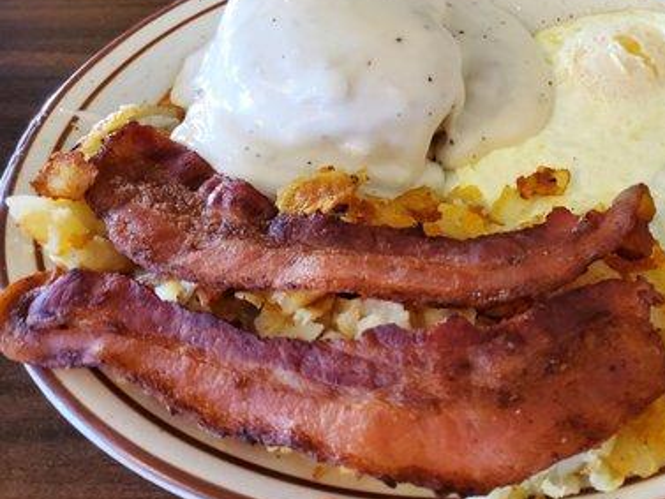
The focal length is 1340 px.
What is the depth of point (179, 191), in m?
0.38
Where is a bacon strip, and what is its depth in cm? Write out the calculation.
Location: (320, 245)
Endpoints: (92, 208), (648, 251)
Size in pixels = √((648 - 92)² + (251 - 208)²) = 558 px
Real size ≈ 14.5 cm
Distance = focal length × real size / size in pixels = 1340 × 14.5 / 558 = 34.8 cm
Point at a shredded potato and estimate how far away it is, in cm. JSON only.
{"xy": [357, 316], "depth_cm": 34.6}
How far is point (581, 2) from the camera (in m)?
0.45
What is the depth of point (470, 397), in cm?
31.8
